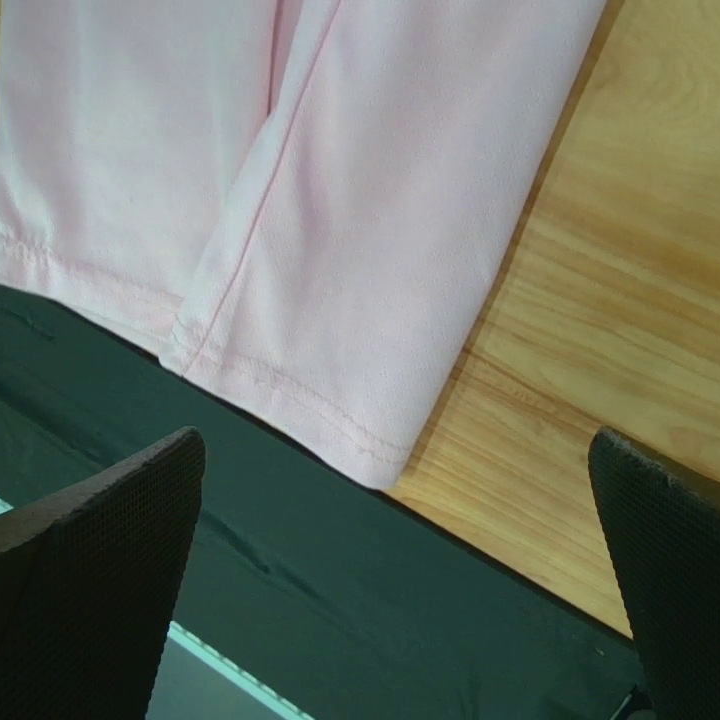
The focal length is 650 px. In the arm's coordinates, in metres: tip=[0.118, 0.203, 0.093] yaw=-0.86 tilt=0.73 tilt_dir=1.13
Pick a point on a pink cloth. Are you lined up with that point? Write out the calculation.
Pink cloth: at (266, 153)
Going straight down, the gripper lands at: (485, 356)
Gap right in the image ≈ -0.083 m
Gap up in the image ≈ 0.072 m
Image right, in the arm's axes = (cos(yaw), sin(yaw)) = (cos(-0.86), sin(-0.86)) = (0.652, -0.758)
Image up, in the arm's axes = (-sin(yaw), cos(yaw)) = (0.758, 0.652)
Move = gap right × image right + gap up × image up = -0.083 × (0.652, -0.758) + 0.072 × (0.758, 0.652) = (0.000, 0.110) m
New position = tip + move = (0.118, 0.203) + (0.000, 0.110) = (0.118, 0.313) m
Length of the move = √(0.000² + 0.110²) = 0.110 m
Lined up (within 0.02 m)? 0.110 ≥ 0.02, so no
